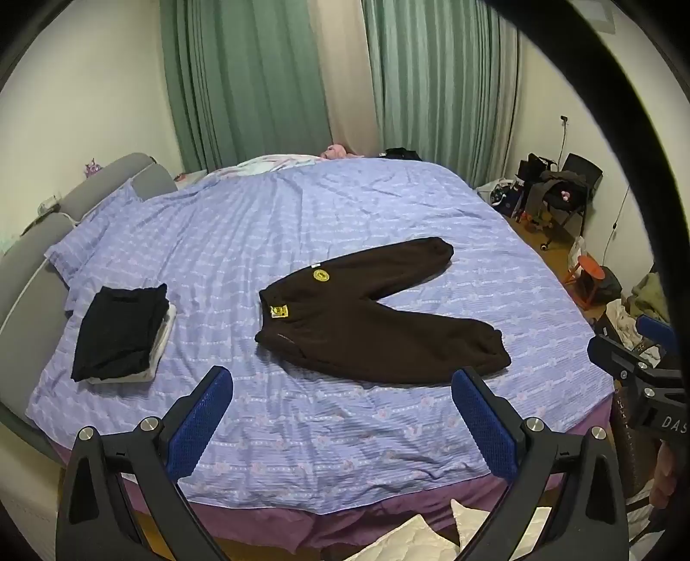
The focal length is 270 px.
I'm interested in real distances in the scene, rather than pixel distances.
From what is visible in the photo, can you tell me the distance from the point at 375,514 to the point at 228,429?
332mm

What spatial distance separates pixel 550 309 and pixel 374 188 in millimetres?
912

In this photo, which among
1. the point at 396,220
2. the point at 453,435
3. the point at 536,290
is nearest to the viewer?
the point at 453,435

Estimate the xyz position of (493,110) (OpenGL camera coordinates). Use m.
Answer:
(1.480, 1.778, -1.822)

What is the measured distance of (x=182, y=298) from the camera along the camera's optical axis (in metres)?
0.703

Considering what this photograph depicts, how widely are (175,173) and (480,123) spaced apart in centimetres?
301.3

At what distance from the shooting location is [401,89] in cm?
177.6

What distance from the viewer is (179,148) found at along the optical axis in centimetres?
195.4

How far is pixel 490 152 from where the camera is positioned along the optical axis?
2.179m

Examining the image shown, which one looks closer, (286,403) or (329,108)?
(286,403)

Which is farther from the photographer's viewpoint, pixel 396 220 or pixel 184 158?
pixel 184 158

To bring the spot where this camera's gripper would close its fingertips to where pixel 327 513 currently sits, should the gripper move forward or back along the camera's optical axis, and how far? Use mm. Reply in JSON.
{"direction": "forward", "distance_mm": 216}

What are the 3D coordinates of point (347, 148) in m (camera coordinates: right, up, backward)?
(0.057, 1.307, -2.160)

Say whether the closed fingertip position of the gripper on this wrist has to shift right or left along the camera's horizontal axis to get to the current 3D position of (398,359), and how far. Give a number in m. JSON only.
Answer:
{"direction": "right", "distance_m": 0.115}

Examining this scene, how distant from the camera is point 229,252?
839mm

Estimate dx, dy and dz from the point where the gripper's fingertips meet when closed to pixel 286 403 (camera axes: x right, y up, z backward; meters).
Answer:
(-0.108, -0.182, -0.352)

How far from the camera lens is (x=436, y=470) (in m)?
0.393

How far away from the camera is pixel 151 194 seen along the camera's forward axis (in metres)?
1.248

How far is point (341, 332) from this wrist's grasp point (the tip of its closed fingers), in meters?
0.439

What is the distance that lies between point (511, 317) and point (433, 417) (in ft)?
1.189

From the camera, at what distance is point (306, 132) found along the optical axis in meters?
2.040

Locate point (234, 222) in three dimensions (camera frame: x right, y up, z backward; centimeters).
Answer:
(-43.7, 28.7, -100.2)

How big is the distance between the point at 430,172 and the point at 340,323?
4.112 feet

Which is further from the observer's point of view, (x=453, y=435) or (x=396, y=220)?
(x=396, y=220)

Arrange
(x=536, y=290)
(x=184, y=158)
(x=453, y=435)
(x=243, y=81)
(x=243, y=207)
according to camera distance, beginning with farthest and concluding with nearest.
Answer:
1. (x=184, y=158)
2. (x=243, y=81)
3. (x=243, y=207)
4. (x=536, y=290)
5. (x=453, y=435)

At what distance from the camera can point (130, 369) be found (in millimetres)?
457

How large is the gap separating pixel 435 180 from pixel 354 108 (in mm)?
1189
